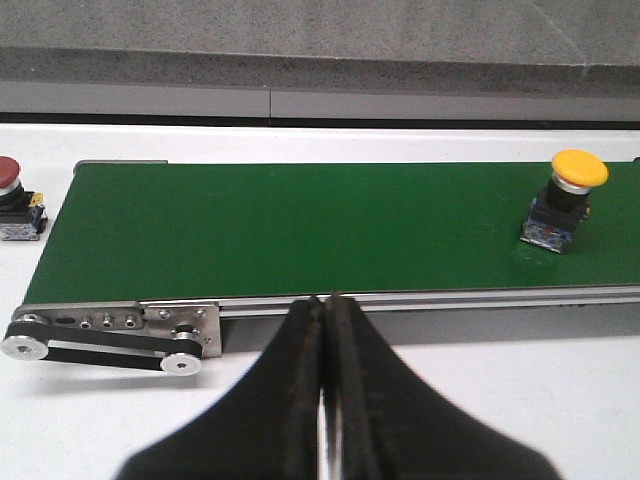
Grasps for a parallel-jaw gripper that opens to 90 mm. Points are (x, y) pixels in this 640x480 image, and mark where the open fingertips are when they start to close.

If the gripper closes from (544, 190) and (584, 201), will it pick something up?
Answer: No

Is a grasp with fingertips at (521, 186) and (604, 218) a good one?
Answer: Yes

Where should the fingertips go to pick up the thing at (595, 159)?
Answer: [[525, 179], [604, 213]]

